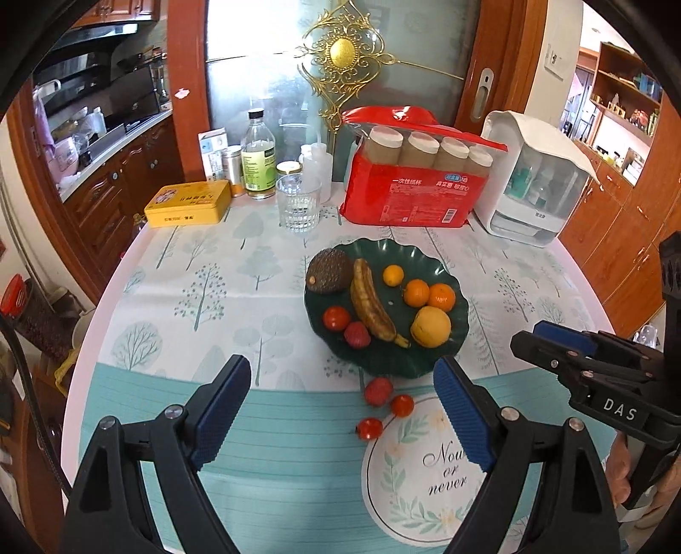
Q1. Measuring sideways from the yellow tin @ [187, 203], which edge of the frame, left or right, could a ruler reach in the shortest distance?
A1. left

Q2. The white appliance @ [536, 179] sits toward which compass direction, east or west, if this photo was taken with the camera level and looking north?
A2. east

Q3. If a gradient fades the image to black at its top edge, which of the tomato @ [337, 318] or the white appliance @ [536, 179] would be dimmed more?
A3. the white appliance

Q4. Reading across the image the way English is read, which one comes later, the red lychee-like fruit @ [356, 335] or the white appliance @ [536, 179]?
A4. the white appliance

